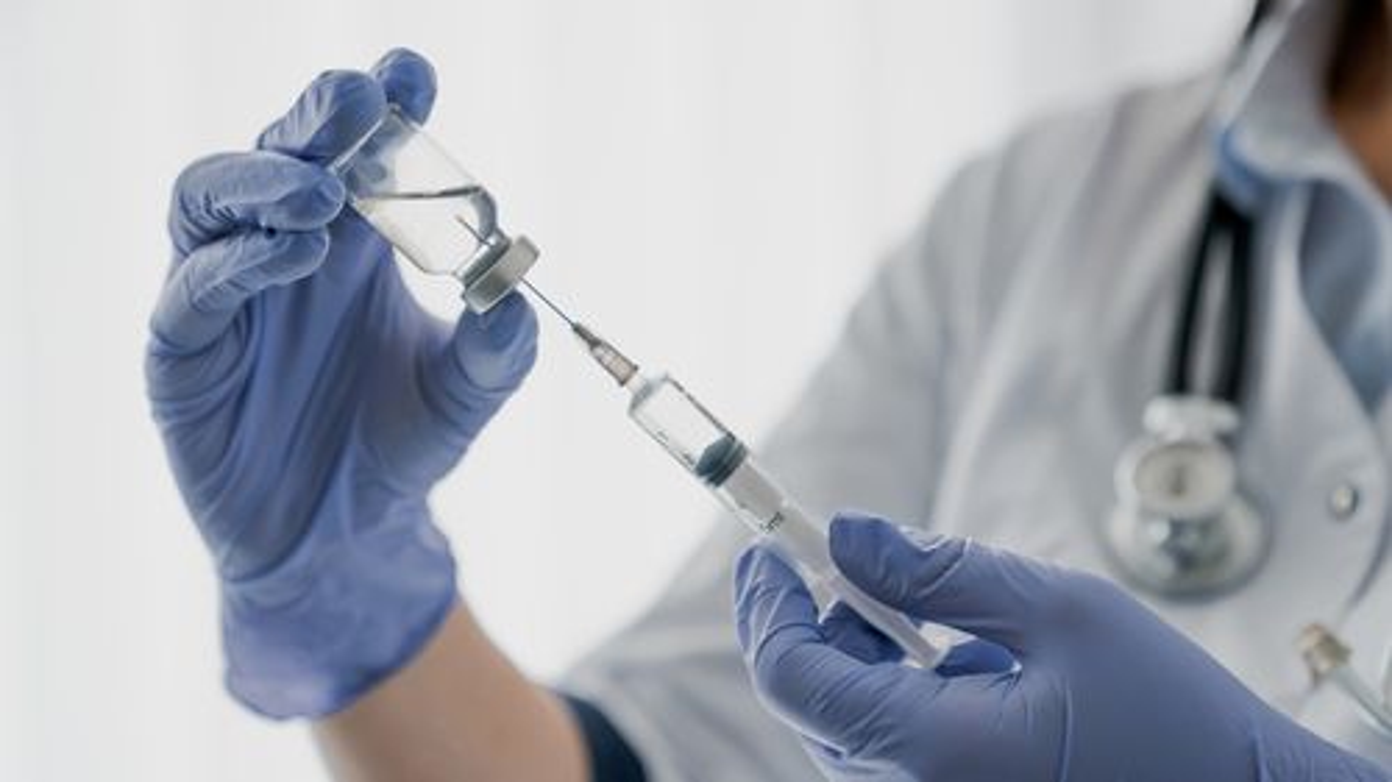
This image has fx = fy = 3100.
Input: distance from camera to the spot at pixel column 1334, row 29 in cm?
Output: 107.5 centimetres
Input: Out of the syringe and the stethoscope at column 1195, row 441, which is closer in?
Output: The syringe
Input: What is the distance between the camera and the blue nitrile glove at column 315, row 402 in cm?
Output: 92.1 centimetres
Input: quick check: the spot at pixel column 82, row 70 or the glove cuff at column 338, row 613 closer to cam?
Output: The glove cuff at column 338, row 613
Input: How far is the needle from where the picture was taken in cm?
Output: 85.3 centimetres
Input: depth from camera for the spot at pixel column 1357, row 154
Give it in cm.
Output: 104.7 centimetres
